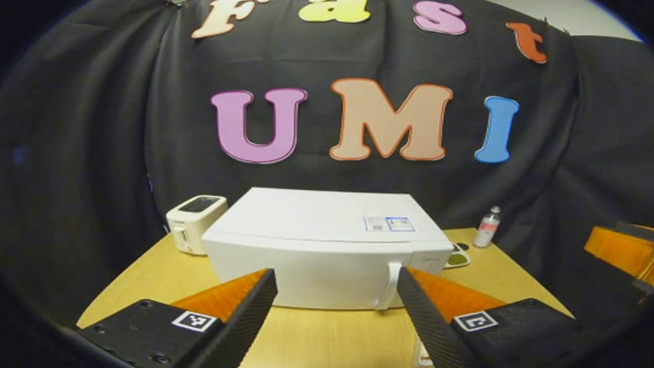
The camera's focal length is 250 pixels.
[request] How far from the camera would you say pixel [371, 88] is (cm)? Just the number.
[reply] 62.4
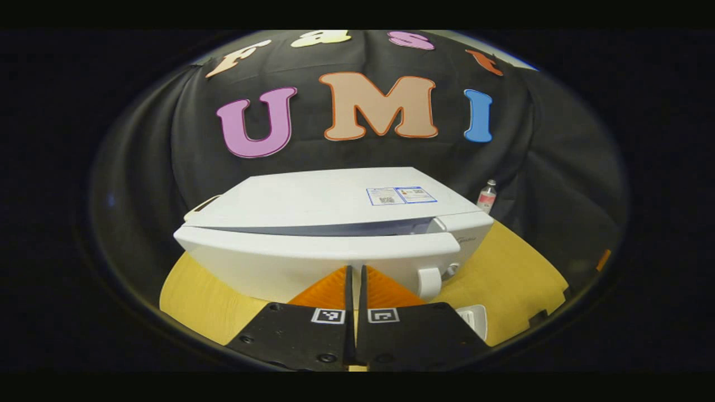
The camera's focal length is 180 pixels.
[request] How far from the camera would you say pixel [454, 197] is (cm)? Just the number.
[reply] 23.7
